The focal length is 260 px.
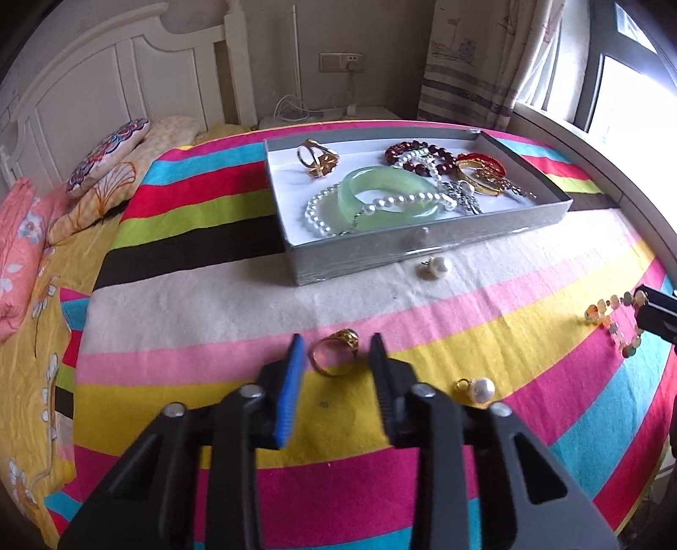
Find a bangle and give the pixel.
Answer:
(381,191)

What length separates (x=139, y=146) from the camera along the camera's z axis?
0.551 m

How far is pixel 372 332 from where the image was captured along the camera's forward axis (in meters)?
0.136

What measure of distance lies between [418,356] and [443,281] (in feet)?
0.181

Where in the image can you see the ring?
[346,339]

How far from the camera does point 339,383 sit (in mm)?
119

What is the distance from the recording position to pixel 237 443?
5.5cm

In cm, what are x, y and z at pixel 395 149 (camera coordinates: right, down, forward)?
(6.4, -14.1, 25.6)

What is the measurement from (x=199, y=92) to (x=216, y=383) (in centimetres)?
103.3

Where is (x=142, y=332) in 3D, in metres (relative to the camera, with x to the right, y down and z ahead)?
(-0.126, 0.035, 0.132)

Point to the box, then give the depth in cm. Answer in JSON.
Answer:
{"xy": [381, 254], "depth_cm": 15.4}

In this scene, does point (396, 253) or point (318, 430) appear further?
point (396, 253)

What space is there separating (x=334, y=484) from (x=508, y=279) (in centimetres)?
16.6

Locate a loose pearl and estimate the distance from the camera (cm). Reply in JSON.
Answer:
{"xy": [480, 389], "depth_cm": 10.3}

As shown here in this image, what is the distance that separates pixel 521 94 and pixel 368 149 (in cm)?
66.4

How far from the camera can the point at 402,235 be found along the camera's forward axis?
0.145 metres

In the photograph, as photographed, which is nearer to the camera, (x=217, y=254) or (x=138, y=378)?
(x=138, y=378)

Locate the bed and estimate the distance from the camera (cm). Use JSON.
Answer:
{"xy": [212, 296], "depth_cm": 15.0}

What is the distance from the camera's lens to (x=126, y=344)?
0.125 meters

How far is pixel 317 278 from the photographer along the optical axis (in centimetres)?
15.2

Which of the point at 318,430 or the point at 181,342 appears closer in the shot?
the point at 318,430

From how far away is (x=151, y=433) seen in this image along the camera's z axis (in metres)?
0.052
